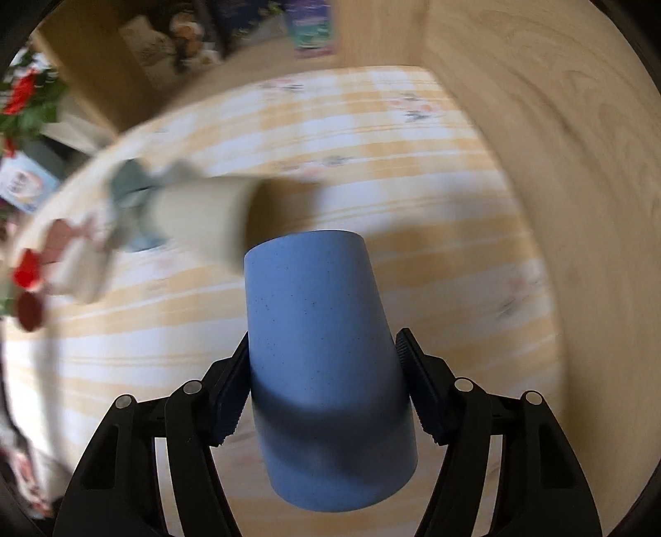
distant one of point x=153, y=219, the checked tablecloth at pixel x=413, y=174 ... the checked tablecloth at pixel x=413, y=174
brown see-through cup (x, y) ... not in the image
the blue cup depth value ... 0.078m
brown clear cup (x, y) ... brown clear cup not visible
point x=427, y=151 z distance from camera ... 0.226m
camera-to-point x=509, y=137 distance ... 0.185m
